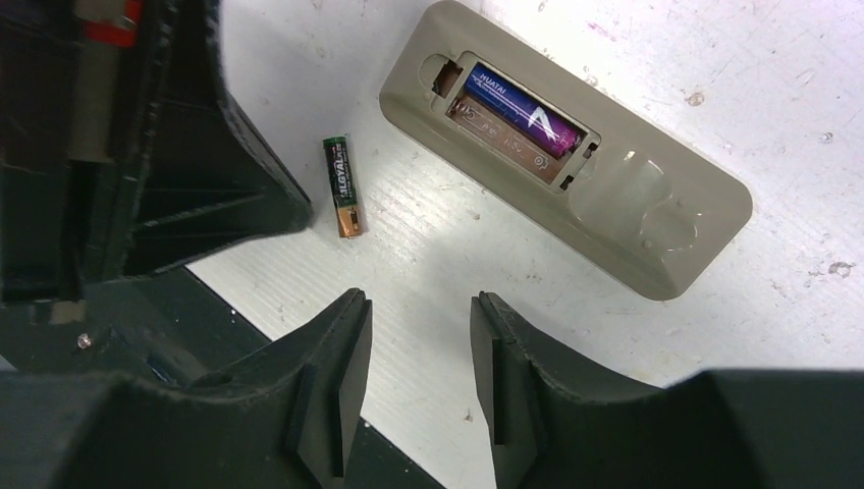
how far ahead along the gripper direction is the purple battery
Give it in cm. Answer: 4.4 centimetres
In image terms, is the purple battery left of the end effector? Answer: no
